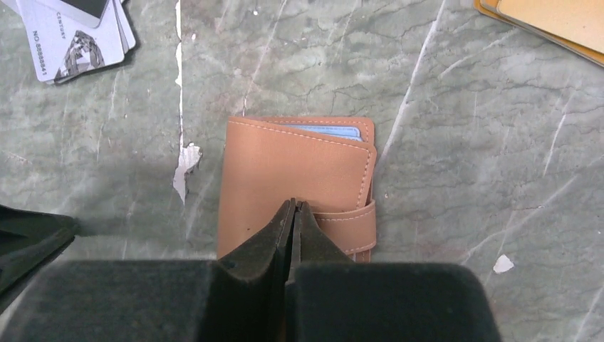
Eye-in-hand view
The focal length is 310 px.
(1) Check whether the distance from the camera to the surface at (397, 20) exceeds 8.4 centimetres. Answer yes or no.
Solution: yes
(2) Depth reading at the surface at (484, 57)? Don't use digits.
Solution: fifteen centimetres
(3) Work out how far the surface at (272, 230) is from the camera's viewpoint. Don't use digits.
Solution: eleven centimetres
(4) From the camera, how far is the surface at (368, 150)? Don't use digits.
Solution: fourteen centimetres
